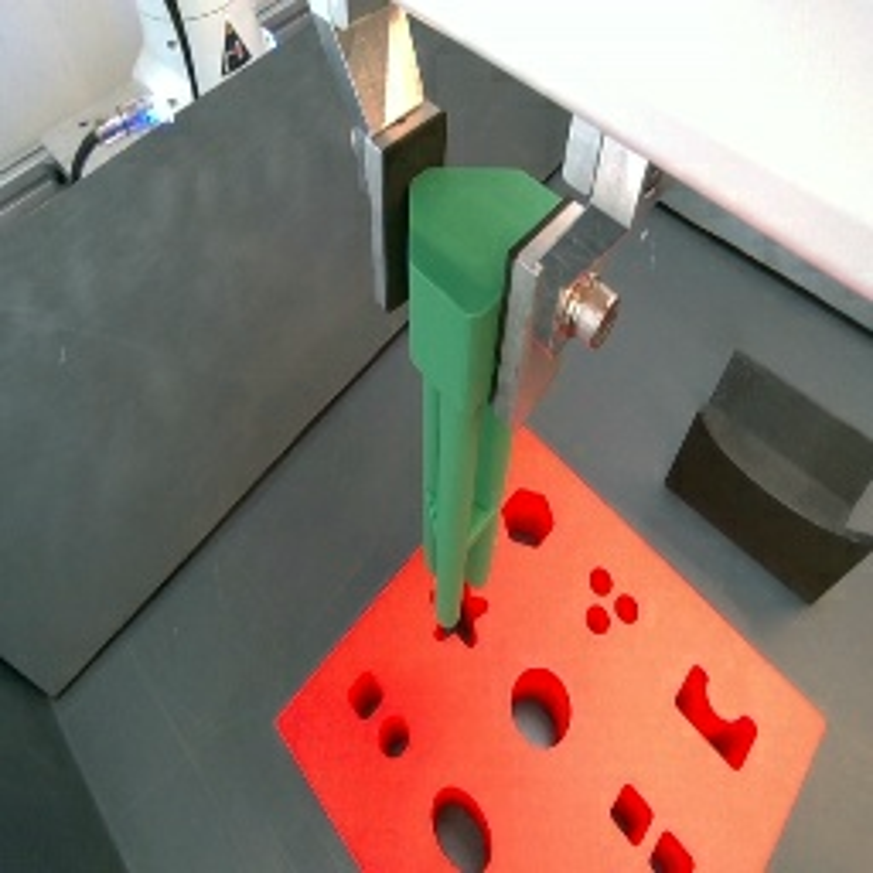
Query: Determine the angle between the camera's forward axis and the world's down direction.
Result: 35°
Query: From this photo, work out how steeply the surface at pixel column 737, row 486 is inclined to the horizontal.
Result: 90°
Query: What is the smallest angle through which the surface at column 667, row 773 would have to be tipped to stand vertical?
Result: 90°
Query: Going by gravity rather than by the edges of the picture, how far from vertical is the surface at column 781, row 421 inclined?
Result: 43°
